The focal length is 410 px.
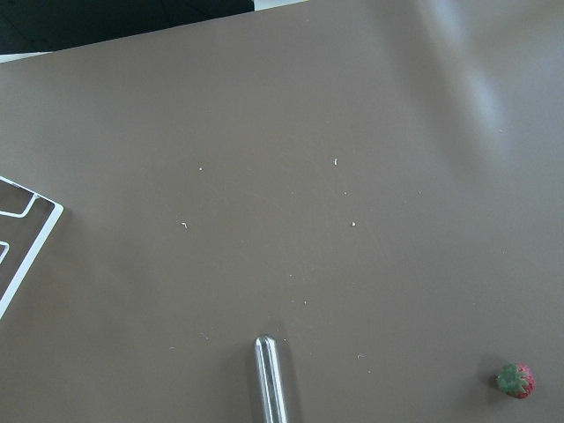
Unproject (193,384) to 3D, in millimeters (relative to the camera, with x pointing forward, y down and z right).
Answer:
(398, 166, -87)

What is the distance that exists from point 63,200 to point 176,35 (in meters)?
0.225

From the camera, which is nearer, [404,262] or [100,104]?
[404,262]

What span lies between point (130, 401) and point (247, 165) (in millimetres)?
262

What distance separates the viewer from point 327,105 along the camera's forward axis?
1.517 ft

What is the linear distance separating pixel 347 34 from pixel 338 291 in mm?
297

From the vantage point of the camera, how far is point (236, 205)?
17.18 inches

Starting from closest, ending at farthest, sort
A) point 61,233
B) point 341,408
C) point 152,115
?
point 341,408 → point 61,233 → point 152,115

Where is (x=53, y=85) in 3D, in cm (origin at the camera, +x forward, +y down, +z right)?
(45.9, -14.5, -25.7)

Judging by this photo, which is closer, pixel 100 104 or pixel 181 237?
pixel 181 237

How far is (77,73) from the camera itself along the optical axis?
46.3 centimetres

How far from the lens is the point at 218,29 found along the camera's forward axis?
18.84 inches

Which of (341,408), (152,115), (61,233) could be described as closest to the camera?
(341,408)

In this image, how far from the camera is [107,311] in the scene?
41.1 cm

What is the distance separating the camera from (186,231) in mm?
429

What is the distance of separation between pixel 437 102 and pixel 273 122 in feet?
0.618

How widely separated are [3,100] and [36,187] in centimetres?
11.1

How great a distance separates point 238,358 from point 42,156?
299 mm

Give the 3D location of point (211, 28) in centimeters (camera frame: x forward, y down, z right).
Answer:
(47.9, -21.7, -8.2)

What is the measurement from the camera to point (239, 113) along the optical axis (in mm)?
458

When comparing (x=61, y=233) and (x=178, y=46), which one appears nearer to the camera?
(x=61, y=233)

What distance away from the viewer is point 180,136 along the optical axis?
451 millimetres

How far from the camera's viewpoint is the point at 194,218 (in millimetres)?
432
